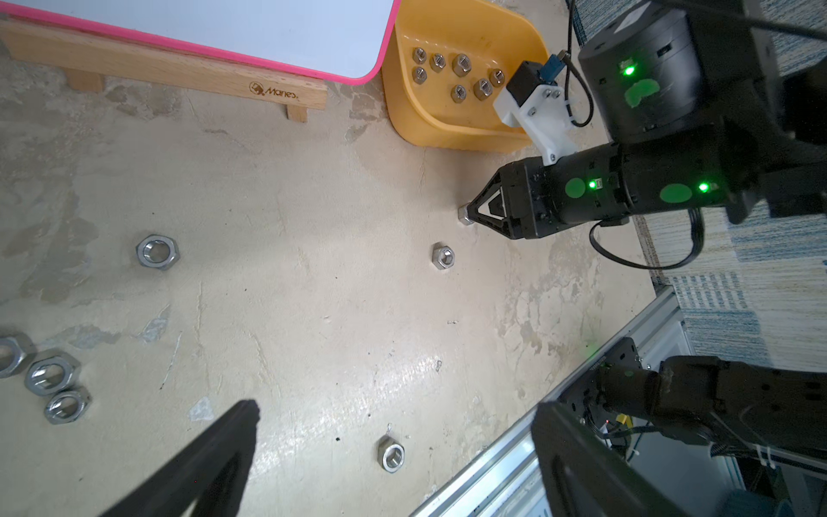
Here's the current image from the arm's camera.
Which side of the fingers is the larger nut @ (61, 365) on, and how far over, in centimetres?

left: 22.2 centimetres

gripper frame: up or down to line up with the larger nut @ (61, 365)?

down

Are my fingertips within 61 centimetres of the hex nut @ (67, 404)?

yep

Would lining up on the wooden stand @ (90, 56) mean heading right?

nope

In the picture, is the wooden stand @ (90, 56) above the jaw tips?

yep

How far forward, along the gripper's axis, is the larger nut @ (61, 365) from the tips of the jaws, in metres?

roughly 0.075 metres

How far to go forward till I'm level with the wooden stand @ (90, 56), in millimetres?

roughly 152 millimetres

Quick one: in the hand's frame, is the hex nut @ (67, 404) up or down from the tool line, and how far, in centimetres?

down: 8.5 centimetres

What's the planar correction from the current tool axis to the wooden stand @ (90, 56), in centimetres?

left: 19.5 centimetres, then up: 10.9 centimetres

